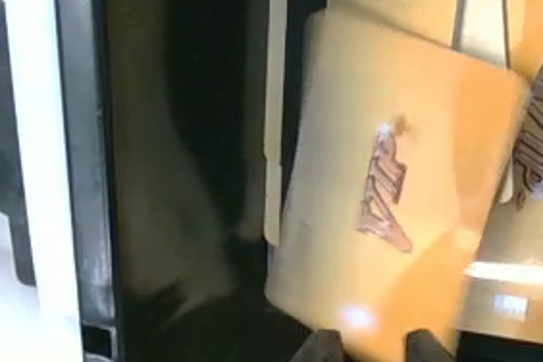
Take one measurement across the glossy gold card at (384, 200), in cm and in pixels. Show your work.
Real span ≈ 5.1 cm
Edges: (292, 173), (483, 229)
Span in pixels = √((483 − 292)² + (229 − 173)²) = 199 px
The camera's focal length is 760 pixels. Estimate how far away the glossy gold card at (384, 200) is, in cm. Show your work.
Distance from the camera = focal length × real span ÷ span in pixels = 760 × 5.1 ÷ 199 = 19.5 cm
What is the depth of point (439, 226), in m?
0.182
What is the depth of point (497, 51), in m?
0.162
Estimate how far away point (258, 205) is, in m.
0.208
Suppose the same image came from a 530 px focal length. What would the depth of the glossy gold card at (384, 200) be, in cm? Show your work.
Distance from the camera = focal length × real span ÷ span in pixels = 530 × 5.1 ÷ 199 = 13.6 cm
